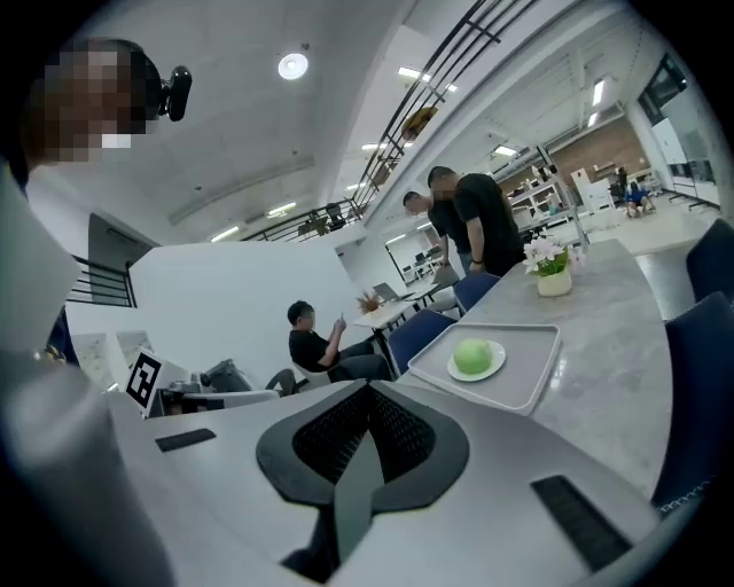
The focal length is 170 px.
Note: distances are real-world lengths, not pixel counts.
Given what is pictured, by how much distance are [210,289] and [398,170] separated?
406.4 centimetres

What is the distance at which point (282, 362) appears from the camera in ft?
8.48

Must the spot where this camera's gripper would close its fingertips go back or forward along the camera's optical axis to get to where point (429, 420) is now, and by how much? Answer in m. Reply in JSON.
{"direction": "back", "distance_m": 0.046}

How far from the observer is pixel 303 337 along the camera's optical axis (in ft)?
4.55

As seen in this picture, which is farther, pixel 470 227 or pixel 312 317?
pixel 312 317

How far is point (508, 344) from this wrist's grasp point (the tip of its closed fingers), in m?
0.48

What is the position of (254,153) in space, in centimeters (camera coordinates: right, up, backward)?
(-318.3, 403.3, -348.4)

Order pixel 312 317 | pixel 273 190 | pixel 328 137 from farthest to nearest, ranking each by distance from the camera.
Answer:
pixel 273 190 > pixel 328 137 > pixel 312 317

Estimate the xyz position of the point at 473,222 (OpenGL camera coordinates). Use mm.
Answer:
(686, 480, -975)

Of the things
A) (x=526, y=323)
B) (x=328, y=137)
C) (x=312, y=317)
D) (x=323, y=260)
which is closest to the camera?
(x=526, y=323)

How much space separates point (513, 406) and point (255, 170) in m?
6.70

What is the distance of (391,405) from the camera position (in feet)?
0.27

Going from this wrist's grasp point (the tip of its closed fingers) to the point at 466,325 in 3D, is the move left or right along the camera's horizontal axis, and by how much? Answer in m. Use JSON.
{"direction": "right", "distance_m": 0.370}

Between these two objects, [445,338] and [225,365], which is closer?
[445,338]

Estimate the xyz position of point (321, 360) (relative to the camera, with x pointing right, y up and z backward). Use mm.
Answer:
(-370, -516, -1323)

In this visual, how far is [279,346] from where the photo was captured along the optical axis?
2615mm

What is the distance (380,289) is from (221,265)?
8.917ft

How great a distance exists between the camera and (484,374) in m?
0.34

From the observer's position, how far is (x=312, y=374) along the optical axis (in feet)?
4.16

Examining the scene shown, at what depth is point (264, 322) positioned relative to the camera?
258.2 centimetres

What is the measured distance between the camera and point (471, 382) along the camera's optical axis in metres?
0.36

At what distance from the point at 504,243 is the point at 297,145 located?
6.01 meters

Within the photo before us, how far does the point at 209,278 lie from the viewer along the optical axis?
228.8 cm

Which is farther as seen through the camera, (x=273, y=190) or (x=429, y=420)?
(x=273, y=190)

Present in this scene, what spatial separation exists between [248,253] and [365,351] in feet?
8.59

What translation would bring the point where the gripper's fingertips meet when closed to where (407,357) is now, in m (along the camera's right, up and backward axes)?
(0.174, -0.199, -0.582)

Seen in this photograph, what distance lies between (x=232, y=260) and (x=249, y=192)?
3.82 meters
